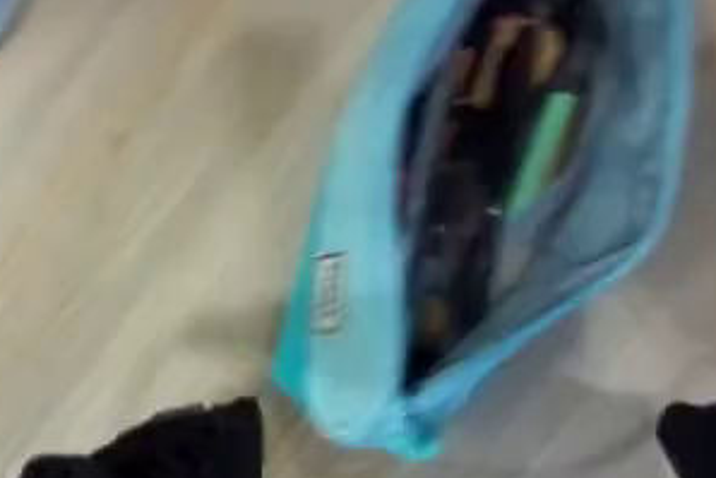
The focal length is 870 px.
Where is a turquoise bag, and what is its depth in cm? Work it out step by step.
Pixel: (599, 219)
Edge pixels: (336, 145), (661, 232)
Apparent size = √((661 − 336)² + (232 − 145)²) = 336 px
Actual size ≈ 13.0 cm
Distance from the camera = focal length × actual size / apparent size = 870 × 13.0 / 336 = 33.7 cm
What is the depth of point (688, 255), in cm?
37.9
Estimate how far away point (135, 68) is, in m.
0.411
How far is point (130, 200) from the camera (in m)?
0.408
